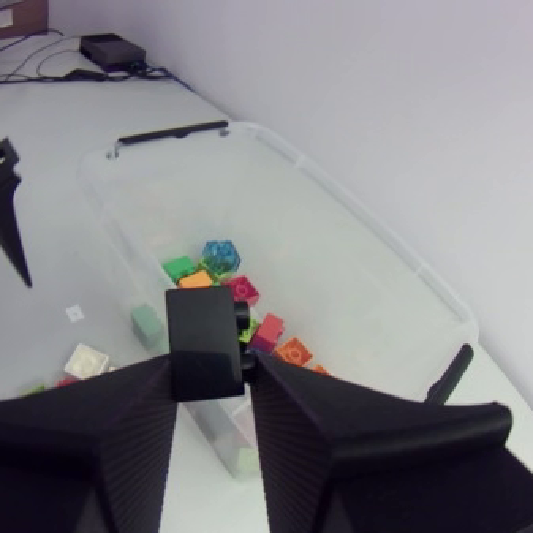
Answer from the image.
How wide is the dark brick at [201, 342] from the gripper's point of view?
0.021 meters.
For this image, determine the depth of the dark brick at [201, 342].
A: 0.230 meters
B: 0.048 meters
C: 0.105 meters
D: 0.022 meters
C
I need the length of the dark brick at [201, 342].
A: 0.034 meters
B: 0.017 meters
A
